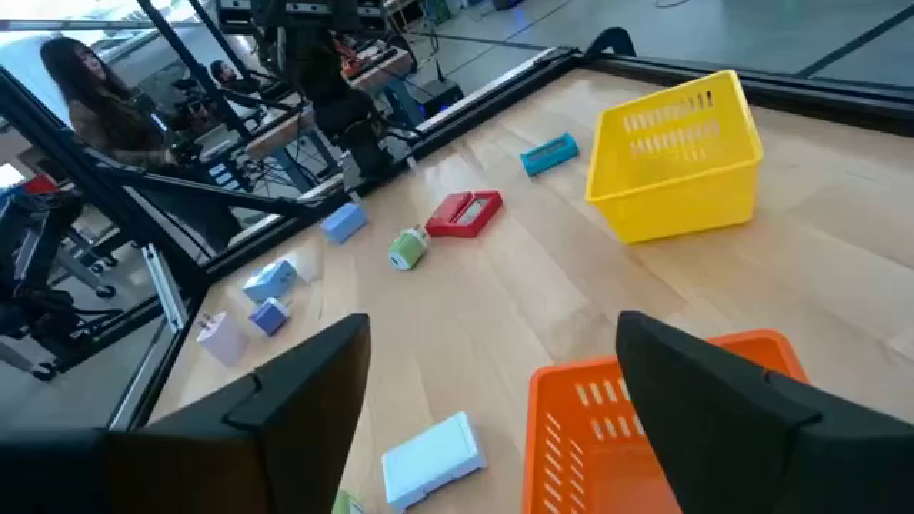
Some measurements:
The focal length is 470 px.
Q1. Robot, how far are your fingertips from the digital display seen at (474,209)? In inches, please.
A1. It's 15.9 inches.

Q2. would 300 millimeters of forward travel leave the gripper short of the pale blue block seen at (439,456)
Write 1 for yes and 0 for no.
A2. 0

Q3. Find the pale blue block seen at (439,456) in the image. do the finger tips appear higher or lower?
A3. In the image, the finger tips appear higher than the pale blue block seen at (439,456).

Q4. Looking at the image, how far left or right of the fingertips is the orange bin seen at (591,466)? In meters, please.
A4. I'd say 0.061 meters right.

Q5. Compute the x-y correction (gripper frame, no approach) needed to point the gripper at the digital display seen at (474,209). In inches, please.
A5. Move the gripper 0.4 inches right and 3.0 inches down.

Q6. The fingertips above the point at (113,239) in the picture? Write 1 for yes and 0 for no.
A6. 0.

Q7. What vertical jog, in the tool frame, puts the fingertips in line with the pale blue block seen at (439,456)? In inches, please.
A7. You'd move 6.1 inches down.

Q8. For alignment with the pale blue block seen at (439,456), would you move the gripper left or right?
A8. Left!

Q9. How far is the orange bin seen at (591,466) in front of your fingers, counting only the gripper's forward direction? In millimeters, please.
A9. Approx. 93 millimeters.

